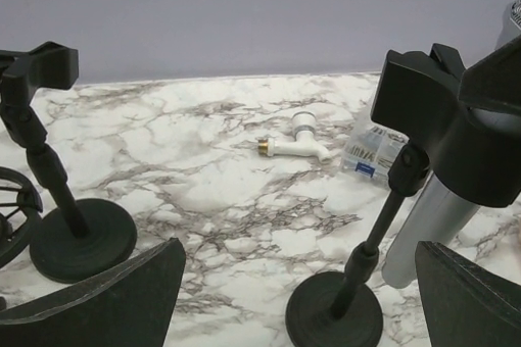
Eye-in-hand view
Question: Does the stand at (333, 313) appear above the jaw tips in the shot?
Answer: No.

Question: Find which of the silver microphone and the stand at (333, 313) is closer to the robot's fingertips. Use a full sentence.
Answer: Out of the silver microphone and the stand at (333, 313), the TCP is closer to the silver microphone.

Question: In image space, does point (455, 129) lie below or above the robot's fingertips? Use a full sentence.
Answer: Point (455, 129) appears above the robot's fingertips in the shot.

